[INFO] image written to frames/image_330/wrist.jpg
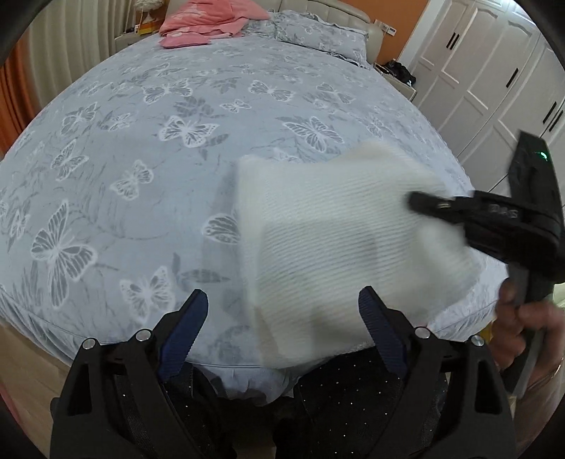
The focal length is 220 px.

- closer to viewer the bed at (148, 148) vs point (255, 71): the bed at (148, 148)
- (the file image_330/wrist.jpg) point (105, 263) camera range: 19.9 cm
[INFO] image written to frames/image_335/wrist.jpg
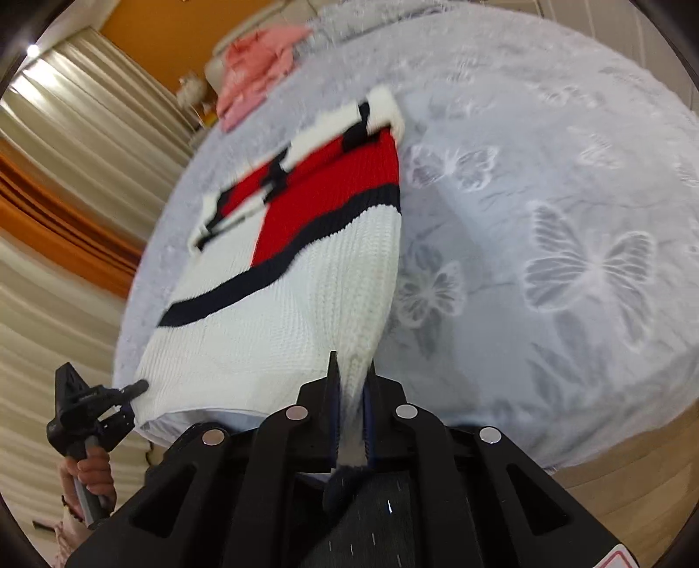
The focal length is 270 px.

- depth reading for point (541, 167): 21.4 cm
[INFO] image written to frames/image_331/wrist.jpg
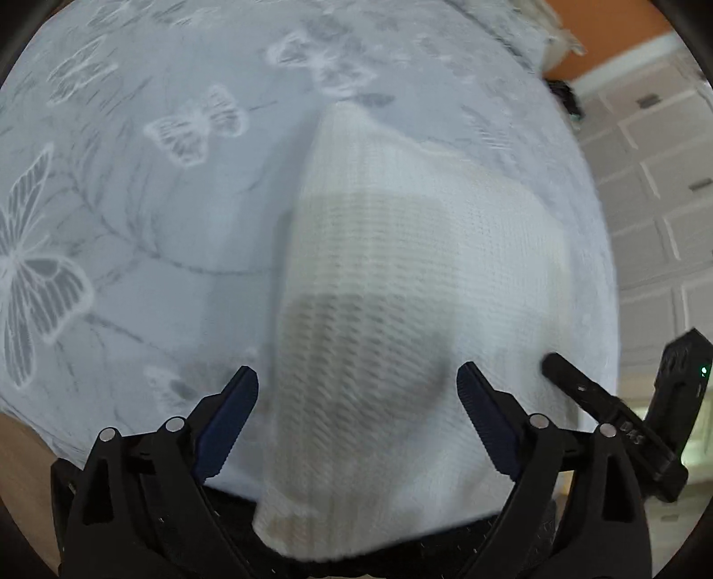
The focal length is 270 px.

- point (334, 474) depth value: 10.2 cm
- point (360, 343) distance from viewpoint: 10.8 cm
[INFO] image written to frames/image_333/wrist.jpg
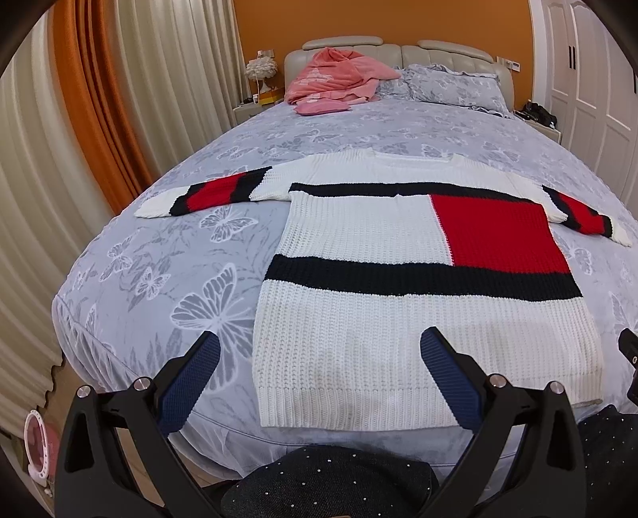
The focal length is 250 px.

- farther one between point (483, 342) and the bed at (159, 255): the bed at (159, 255)
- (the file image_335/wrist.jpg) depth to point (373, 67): 53.7 cm
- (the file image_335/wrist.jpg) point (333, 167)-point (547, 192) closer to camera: point (547, 192)
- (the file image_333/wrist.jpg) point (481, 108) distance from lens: 101.8 cm
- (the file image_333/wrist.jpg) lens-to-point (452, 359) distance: 7.9 cm
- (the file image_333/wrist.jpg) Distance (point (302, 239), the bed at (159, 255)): 24.8 cm
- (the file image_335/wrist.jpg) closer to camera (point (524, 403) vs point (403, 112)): point (524, 403)
